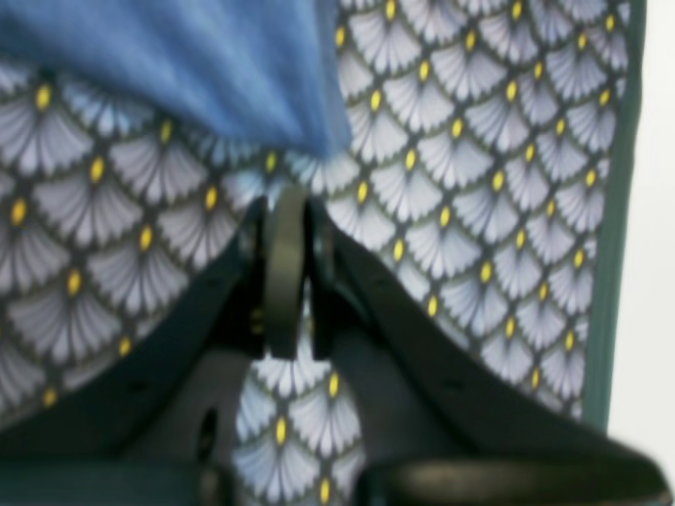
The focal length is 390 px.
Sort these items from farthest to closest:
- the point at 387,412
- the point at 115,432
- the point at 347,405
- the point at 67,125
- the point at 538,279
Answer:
1. the point at 538,279
2. the point at 347,405
3. the point at 67,125
4. the point at 387,412
5. the point at 115,432

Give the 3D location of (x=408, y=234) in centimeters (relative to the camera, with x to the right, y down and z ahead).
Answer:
(2.9, -0.8, 16.5)

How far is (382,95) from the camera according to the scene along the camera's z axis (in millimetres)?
163

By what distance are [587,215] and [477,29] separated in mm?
102

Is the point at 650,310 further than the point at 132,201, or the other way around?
the point at 650,310

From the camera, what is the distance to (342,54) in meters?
0.157

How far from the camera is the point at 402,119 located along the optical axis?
166 mm

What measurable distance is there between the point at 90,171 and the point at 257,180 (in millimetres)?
58

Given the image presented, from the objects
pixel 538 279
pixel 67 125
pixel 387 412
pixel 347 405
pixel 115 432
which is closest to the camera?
pixel 115 432

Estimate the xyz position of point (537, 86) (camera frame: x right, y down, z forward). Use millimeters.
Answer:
(92, -77, 189)

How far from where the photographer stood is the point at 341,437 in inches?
5.98

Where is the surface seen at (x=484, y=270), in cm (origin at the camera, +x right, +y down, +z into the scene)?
(6.4, 0.8, 17.6)

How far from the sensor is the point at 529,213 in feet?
0.609

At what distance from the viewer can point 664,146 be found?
21.8 centimetres

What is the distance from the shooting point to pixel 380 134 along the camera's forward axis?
0.532 ft

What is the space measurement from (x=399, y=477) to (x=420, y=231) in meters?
0.135

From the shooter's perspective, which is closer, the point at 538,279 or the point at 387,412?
the point at 387,412

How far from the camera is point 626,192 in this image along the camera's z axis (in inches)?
8.16

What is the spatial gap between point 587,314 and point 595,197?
5.7cm

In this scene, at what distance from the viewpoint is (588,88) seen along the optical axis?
0.199 metres

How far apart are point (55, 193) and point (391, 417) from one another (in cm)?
12.5

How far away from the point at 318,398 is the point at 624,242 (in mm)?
172

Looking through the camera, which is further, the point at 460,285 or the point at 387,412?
the point at 460,285
